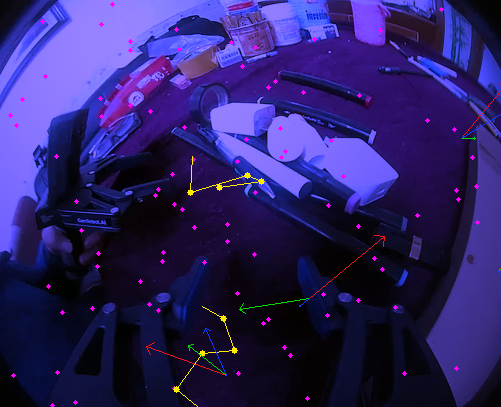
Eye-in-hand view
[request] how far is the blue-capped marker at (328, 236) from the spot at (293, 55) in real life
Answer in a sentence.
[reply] Measured in 3D, the distance from the spot at (293, 55) to the blue-capped marker at (328, 236) is 0.351 m.
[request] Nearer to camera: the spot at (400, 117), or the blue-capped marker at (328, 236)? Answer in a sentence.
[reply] The spot at (400, 117) and the blue-capped marker at (328, 236) differ in depth, and the closer of them is the blue-capped marker at (328, 236).
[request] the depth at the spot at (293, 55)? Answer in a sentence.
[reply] In this image, the depth of the spot at (293, 55) is roughly 0.274 m.
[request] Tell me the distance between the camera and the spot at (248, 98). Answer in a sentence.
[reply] The spot at (248, 98) appears at a camera distance of 0.242 m.
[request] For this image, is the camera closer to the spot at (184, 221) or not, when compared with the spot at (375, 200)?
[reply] No.
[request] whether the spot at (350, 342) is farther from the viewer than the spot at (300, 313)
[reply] No.
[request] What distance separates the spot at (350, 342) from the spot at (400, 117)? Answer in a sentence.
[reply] A string stretched from the spot at (350, 342) to the spot at (400, 117) would measure 0.241 m.
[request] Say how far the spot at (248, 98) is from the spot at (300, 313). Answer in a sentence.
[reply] distance from the spot at (248, 98) to the spot at (300, 313) is roughly 0.267 m
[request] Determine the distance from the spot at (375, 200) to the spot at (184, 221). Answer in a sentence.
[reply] The segment joining the spot at (375, 200) and the spot at (184, 221) has a length of 0.178 m.
